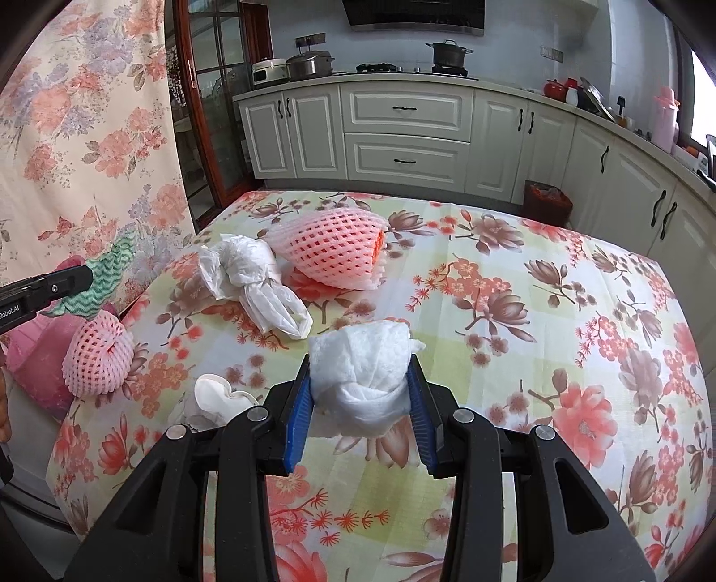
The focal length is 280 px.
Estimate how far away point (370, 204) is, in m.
0.392
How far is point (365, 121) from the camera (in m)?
1.366
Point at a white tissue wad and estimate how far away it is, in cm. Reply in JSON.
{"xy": [359, 364], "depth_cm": 10.4}
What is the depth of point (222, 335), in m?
0.246
